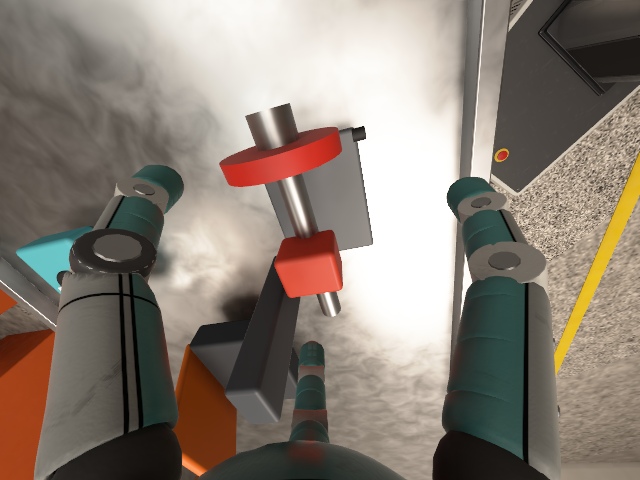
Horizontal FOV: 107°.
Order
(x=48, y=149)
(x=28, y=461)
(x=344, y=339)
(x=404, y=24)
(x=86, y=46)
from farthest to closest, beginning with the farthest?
(x=28, y=461) → (x=344, y=339) → (x=48, y=149) → (x=86, y=46) → (x=404, y=24)

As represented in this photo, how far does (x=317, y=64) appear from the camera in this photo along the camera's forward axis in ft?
0.943

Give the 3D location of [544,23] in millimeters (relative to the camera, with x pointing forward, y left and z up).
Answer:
(686, -650, 627)

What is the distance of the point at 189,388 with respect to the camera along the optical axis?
41.0 centimetres

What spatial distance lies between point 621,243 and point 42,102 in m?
2.296

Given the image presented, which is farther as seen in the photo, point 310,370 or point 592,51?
point 592,51

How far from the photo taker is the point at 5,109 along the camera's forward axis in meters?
0.332

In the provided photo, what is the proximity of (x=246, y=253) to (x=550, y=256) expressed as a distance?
1.762 meters

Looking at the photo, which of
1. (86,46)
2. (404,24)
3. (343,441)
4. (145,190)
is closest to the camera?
(145,190)

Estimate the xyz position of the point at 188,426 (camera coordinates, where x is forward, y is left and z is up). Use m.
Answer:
(0.373, 0.207, -0.293)

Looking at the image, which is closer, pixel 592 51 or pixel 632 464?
pixel 592 51

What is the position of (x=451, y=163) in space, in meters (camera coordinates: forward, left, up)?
(0.340, -0.188, 0.110)

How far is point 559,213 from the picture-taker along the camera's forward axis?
1246mm

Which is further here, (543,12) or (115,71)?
(543,12)

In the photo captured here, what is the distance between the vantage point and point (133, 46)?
0.942 ft

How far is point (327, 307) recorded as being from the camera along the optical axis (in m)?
0.276

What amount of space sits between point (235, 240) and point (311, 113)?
24.8cm

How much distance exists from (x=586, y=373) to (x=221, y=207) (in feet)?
10.045

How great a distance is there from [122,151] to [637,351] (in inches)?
125.67

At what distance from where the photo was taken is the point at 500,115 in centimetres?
81.2

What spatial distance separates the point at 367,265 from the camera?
1.453ft

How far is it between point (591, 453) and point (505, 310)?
4.794 metres

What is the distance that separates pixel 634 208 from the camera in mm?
1211
